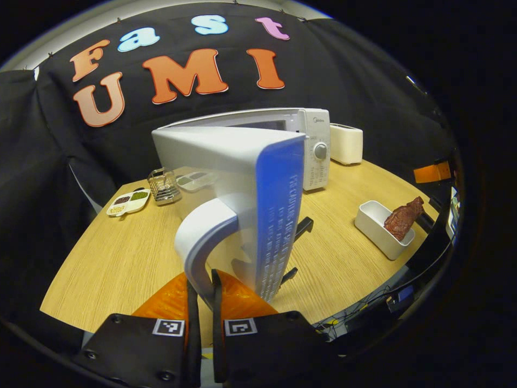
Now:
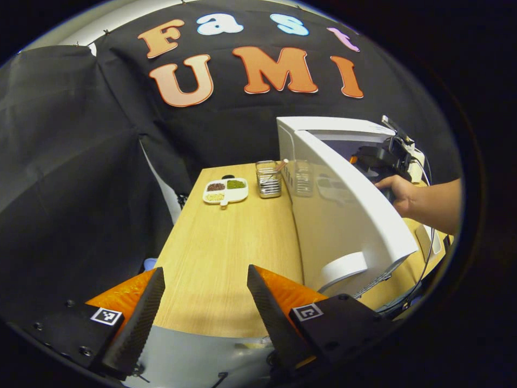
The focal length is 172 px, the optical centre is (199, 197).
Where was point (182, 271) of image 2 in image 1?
[73, 277]
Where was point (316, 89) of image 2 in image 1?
[226, 87]
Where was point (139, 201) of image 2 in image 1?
[70, 220]
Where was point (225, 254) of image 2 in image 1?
[107, 261]
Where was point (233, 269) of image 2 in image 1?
[109, 275]
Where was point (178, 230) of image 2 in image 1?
[81, 242]
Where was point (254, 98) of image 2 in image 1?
[163, 107]
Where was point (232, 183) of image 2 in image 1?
[137, 194]
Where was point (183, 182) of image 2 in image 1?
hidden
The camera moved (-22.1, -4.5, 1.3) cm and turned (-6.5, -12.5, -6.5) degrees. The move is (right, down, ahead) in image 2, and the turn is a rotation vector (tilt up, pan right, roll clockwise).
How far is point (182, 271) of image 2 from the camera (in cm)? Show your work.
Same point in image 1: (73, 277)
Lens distortion: too large to triangulate
Depth by eye ≈ 37.8 cm
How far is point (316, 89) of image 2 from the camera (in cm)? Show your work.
Same point in image 1: (226, 87)
Lens distortion: too large to triangulate
Depth by eye ≈ 52.6 cm
